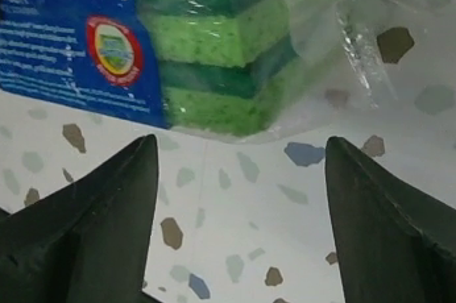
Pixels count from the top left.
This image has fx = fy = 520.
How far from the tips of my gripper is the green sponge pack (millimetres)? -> The gap is 46 mm.
